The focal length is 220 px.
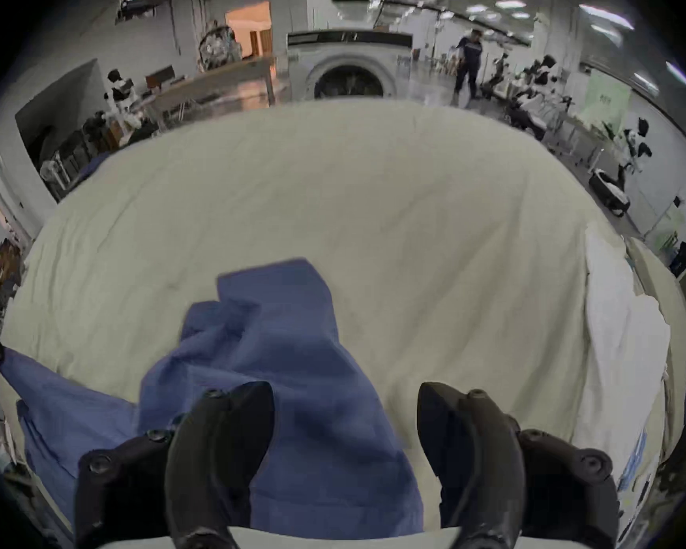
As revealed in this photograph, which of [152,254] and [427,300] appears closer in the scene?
[427,300]

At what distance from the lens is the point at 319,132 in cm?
35.1

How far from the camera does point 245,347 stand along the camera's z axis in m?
0.173

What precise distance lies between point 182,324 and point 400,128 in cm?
45.2

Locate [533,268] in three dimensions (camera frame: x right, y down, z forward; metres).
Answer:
(0.205, -0.009, 0.185)

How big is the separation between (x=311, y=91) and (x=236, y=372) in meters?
1.251

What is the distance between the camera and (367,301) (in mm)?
172

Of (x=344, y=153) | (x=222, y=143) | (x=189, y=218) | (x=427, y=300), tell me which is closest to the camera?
(x=427, y=300)

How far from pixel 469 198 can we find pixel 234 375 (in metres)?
0.317

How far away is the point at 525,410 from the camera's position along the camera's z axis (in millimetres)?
114

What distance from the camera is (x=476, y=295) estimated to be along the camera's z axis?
0.171m

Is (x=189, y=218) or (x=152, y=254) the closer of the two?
(x=152, y=254)

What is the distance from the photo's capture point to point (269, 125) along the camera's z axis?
0.394 meters

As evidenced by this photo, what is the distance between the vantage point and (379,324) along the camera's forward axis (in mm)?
162

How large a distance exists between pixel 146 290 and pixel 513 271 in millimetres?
383

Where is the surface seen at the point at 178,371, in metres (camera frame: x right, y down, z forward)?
(-0.153, 0.088, 0.159)

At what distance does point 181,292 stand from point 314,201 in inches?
6.61

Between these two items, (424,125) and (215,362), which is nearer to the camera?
(215,362)

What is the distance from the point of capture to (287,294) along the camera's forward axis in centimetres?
20.9

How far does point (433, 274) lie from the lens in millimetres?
184

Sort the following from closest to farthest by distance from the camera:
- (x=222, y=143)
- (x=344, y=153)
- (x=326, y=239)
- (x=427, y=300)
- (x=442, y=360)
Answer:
(x=442, y=360), (x=427, y=300), (x=326, y=239), (x=344, y=153), (x=222, y=143)

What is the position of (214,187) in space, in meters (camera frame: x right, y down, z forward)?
(-0.179, -0.124, 0.268)

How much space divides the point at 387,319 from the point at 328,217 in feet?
0.389
